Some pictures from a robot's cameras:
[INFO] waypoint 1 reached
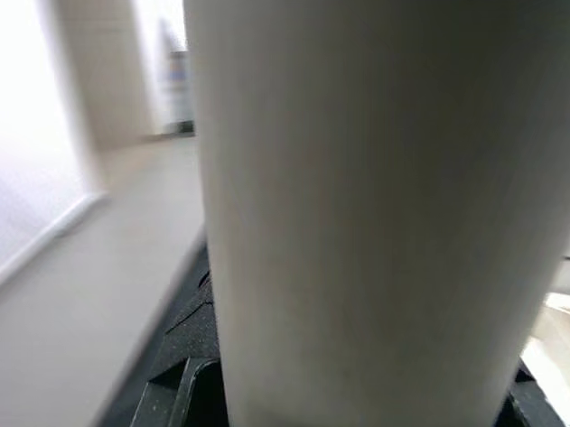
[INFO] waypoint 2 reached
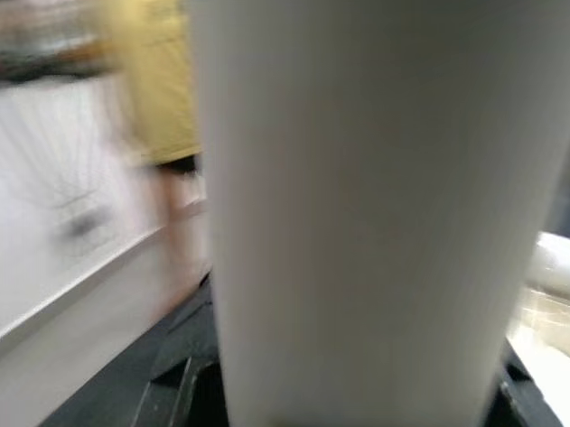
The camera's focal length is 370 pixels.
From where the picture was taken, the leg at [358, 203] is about 0.05m away.
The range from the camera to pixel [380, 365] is 0.06m.
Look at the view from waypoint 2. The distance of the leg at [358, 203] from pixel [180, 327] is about 0.05m.
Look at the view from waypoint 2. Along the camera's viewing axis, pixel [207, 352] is 0.07m out.
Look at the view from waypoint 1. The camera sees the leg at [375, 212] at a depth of 0.04m.
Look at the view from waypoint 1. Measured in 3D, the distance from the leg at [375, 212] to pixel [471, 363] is 0.03m.
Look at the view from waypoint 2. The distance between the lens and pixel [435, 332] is 0.05m.
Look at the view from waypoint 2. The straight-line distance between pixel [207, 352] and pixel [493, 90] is 0.06m.
